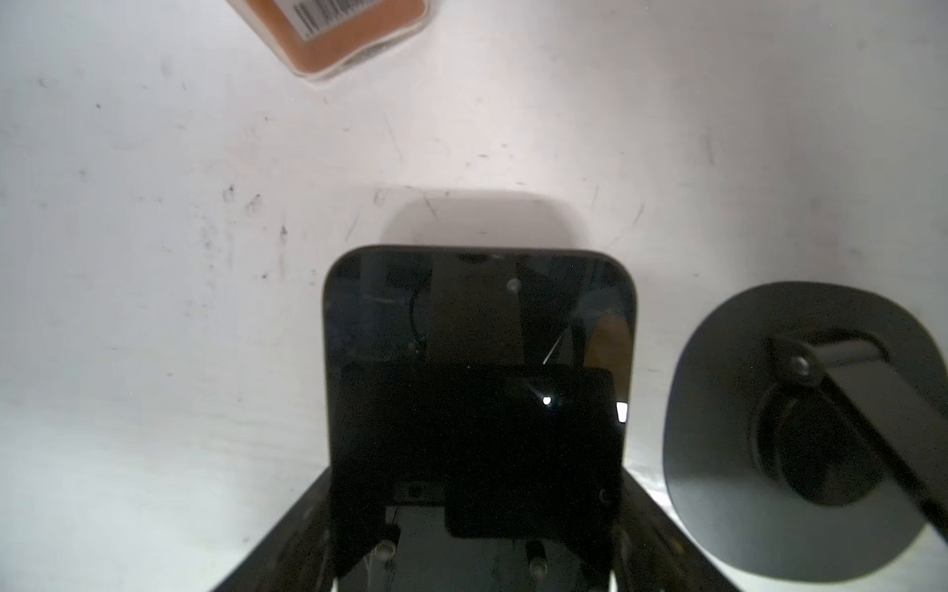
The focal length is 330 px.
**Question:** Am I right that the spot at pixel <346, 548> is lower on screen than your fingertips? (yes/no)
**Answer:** Yes

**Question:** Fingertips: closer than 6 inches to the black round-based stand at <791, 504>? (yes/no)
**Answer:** Yes

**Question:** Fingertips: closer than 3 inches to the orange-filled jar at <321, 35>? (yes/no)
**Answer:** No

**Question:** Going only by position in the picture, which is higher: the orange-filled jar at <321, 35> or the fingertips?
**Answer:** The orange-filled jar at <321, 35>

